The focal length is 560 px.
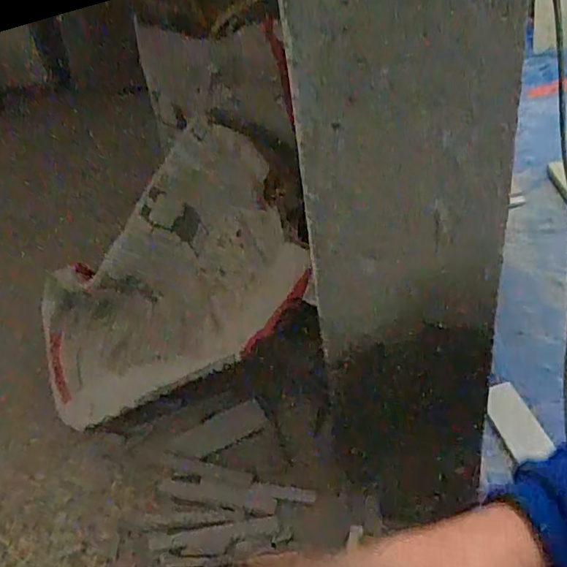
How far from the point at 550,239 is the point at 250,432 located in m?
0.718

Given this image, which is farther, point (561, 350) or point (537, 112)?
point (537, 112)

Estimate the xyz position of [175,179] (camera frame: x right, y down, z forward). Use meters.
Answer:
(-0.135, -0.130, 0.706)

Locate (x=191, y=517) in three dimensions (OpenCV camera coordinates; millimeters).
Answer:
(-109, 278, 670)

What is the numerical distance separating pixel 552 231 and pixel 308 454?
0.718m

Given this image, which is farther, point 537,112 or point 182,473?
point 537,112

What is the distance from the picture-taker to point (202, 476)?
706mm

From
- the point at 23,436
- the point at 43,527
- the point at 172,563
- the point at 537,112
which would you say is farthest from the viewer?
the point at 537,112

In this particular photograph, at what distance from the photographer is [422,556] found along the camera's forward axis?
0.828 ft

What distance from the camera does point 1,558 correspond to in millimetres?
671

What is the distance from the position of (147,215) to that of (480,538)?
594 millimetres

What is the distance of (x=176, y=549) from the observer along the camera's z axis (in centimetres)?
64.7

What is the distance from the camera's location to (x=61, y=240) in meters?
0.833

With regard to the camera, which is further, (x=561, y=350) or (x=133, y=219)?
(x=561, y=350)

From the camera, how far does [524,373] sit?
0.820m

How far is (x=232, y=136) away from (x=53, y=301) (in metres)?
0.373

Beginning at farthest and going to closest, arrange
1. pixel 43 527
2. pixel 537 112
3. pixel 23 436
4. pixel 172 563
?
pixel 537 112 → pixel 23 436 → pixel 43 527 → pixel 172 563

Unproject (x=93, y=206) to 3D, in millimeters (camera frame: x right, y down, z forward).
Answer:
(-263, -107, 781)

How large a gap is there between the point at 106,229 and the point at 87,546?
40.8cm

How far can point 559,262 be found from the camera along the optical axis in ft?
3.342

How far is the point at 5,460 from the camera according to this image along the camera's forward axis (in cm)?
77.7

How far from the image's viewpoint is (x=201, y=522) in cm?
66.5

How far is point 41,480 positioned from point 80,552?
0.415 feet
